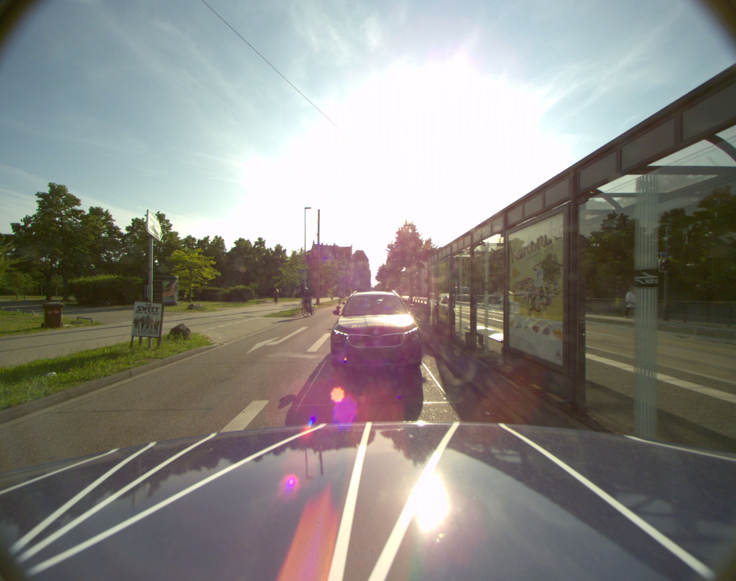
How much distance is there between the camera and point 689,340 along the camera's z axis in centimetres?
894

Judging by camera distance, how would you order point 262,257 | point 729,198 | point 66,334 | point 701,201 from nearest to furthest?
point 729,198 < point 701,201 < point 66,334 < point 262,257

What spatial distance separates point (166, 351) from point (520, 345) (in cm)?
815

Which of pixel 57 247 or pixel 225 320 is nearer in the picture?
pixel 225 320

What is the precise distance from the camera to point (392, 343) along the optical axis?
446cm

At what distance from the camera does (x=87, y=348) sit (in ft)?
23.4

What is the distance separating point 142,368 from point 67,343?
15.2 feet

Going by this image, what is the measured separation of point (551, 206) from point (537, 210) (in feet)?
0.70

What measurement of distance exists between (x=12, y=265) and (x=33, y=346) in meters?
17.9

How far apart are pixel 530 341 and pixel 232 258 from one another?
55954 millimetres

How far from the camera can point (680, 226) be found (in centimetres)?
1801

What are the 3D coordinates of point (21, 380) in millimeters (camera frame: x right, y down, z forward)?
(-6064, 1507, 4499)

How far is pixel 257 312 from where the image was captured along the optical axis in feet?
62.3

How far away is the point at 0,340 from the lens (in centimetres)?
785

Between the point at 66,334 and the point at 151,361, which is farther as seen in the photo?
the point at 66,334

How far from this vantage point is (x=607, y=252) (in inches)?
1493

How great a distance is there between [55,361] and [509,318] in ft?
28.7

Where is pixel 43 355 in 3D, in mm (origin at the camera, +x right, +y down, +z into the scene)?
(-8009, 1510, 6348)

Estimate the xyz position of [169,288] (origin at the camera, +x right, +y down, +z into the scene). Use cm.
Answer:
(-1666, -40, 2150)

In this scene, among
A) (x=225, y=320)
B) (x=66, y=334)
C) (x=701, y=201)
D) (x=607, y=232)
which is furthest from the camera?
(x=225, y=320)

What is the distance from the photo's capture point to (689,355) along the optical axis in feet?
22.9

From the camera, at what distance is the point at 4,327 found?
10541 millimetres

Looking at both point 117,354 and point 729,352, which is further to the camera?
point 729,352
